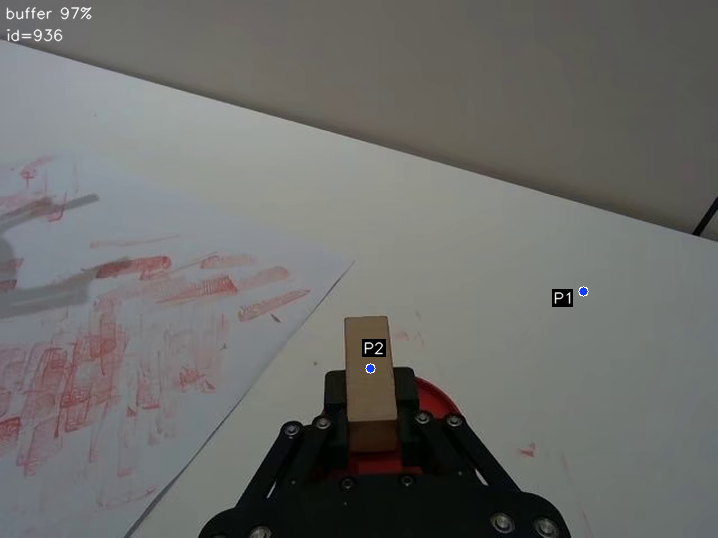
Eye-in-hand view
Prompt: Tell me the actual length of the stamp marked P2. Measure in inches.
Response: 2.0

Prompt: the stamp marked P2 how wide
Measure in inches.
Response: 0.7

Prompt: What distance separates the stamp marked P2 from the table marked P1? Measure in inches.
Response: 6.9

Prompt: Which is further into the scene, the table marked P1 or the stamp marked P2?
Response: table

